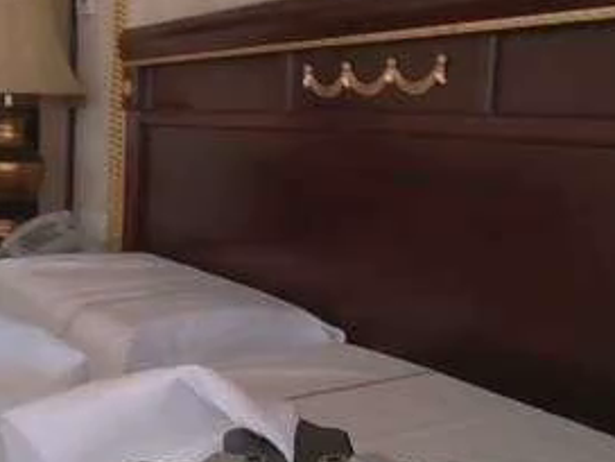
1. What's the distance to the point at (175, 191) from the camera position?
1.99 m.
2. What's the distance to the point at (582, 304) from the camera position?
1.07 m.
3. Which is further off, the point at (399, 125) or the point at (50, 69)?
The point at (50, 69).
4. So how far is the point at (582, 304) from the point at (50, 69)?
1.77 m.
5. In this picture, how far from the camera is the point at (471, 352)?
1.22 m.
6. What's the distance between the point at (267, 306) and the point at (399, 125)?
0.36 m.
